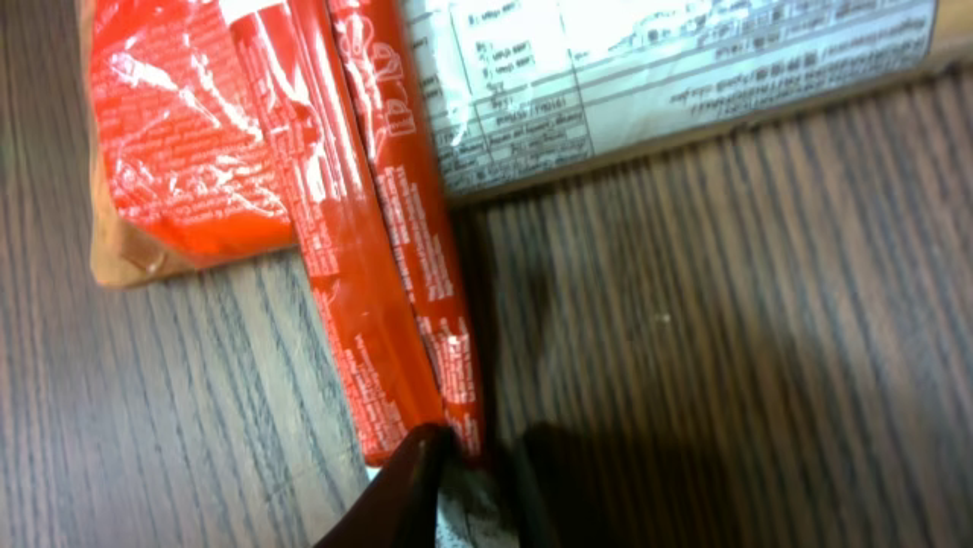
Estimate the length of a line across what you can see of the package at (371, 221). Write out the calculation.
Actual size ≈ 2.7 cm
Opposite edges: (300, 244), (442, 199)
Apparent size = √((442 - 300)² + (244 - 199)²) = 149 px
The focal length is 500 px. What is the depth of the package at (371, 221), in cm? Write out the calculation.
Distance = focal length · actual size / apparent size = 500 · 2.7 / 149 = 9.1 cm
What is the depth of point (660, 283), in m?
0.10
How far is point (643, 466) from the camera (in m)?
0.09
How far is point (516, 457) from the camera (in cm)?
9.9
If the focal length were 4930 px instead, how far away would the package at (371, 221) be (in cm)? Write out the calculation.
Distance = focal length · actual size / apparent size = 4930 · 2.7 / 149 = 89.3 cm
